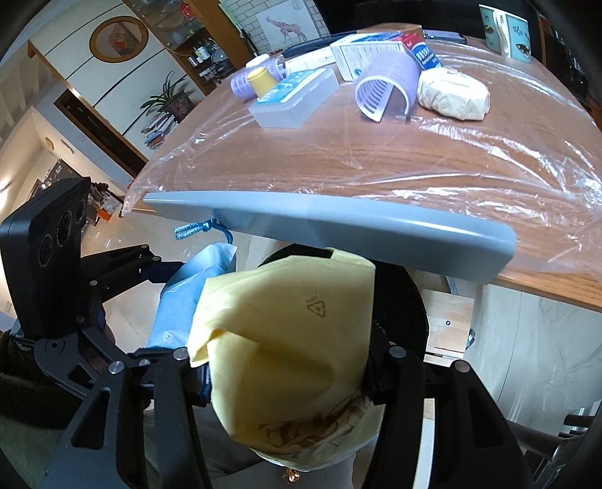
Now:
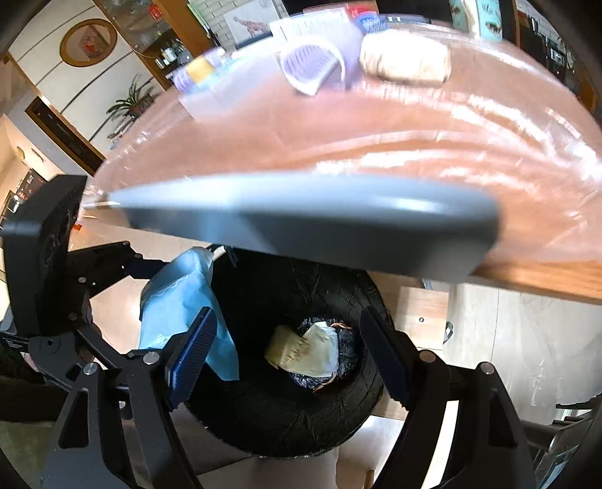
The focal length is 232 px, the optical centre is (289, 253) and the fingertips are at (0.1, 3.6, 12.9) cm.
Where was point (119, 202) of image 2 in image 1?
[192, 201]
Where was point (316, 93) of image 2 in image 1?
[381, 120]
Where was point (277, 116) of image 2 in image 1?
[349, 138]
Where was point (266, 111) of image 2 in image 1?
[338, 132]
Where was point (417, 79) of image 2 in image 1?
[463, 117]
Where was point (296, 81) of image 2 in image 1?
[365, 109]
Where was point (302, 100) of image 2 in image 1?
[369, 125]
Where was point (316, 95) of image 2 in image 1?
[380, 122]
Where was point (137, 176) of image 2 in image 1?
[205, 177]
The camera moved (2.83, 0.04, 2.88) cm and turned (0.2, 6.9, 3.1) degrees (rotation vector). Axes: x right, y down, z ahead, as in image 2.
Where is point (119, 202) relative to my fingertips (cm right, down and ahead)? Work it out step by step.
Match in image 1: (192, 201)
Lens distortion: too large to triangulate
Depth ≈ 13.0 cm
Right of the camera ≈ -12.2 cm
Down from the camera ≈ -3.6 cm
Offset = (right, down, depth) - fingertips = (-12.2, -3.6, 13.0) - (0.1, 3.6, 12.9) = (-12.3, -7.2, 0.1) cm
Between the fingers? no
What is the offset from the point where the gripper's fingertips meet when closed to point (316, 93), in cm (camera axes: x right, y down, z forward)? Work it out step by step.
Match in image 1: (381, 120)
Lens distortion: too large to triangulate
Depth ≈ 12.7 cm
Right of the camera ≈ 1.8 cm
Down from the camera ≈ -10.7 cm
Offset = (right, down, depth) - fingertips = (1.8, -10.7, 12.7) - (0.1, 3.6, 12.9) = (1.7, -14.3, -0.2) cm
Between the fingers? no
